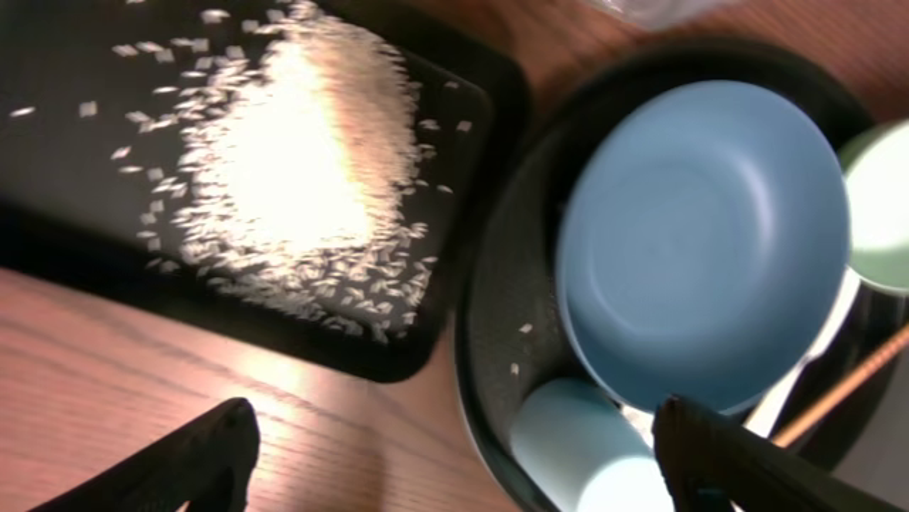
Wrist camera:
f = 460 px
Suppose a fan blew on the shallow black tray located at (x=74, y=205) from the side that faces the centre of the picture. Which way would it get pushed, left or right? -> left
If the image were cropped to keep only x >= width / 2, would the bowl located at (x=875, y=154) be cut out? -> no
